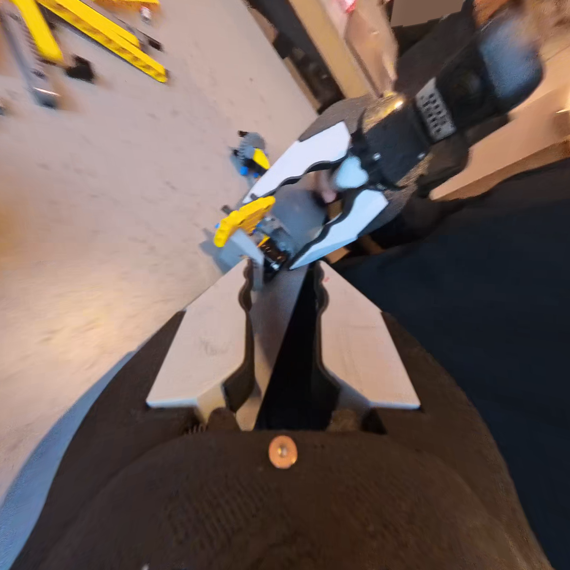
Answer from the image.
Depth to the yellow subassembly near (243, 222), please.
Approx. 16 centimeters
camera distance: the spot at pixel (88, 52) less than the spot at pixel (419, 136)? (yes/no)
Yes
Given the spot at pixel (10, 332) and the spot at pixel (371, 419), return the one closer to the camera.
The spot at pixel (371, 419)
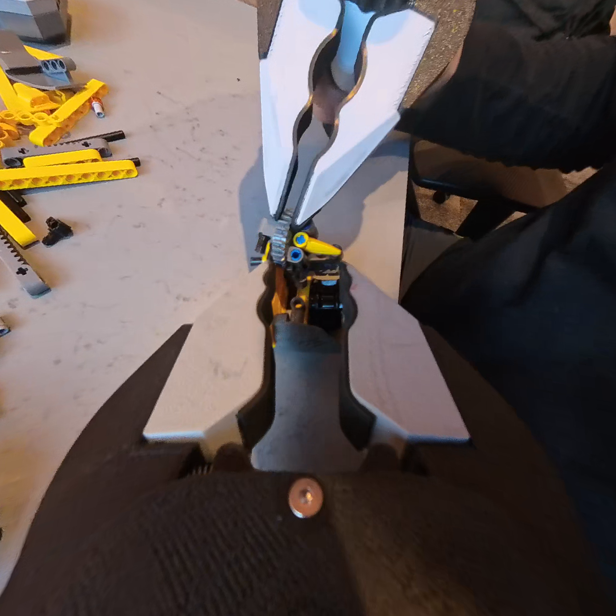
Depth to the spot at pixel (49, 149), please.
Approx. 17 centimeters
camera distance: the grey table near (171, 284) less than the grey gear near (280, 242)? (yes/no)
No
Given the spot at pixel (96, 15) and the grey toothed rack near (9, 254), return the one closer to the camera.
The grey toothed rack near (9, 254)
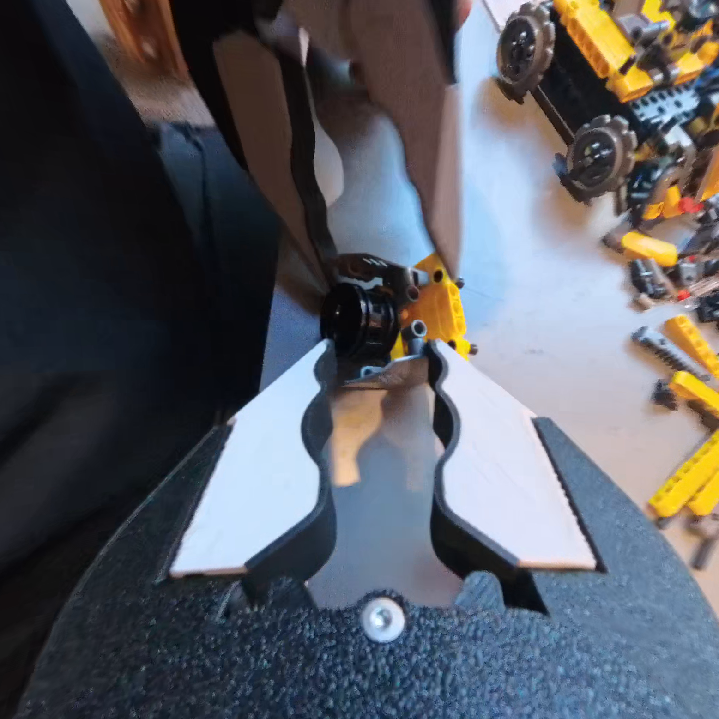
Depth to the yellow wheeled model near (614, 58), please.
Approx. 21 centimeters
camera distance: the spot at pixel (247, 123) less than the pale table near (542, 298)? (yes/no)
Yes
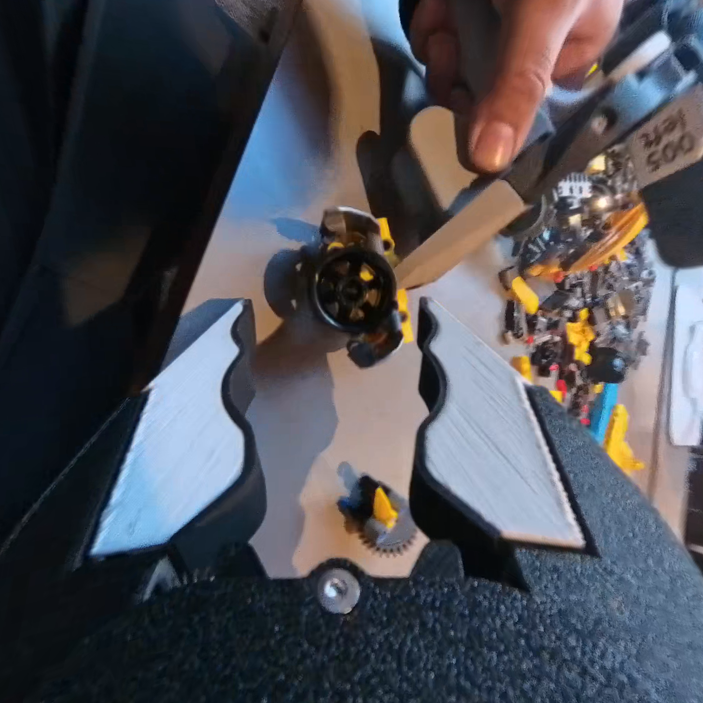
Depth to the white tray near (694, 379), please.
Approx. 59 centimeters
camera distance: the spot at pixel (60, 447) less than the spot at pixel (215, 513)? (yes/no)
No
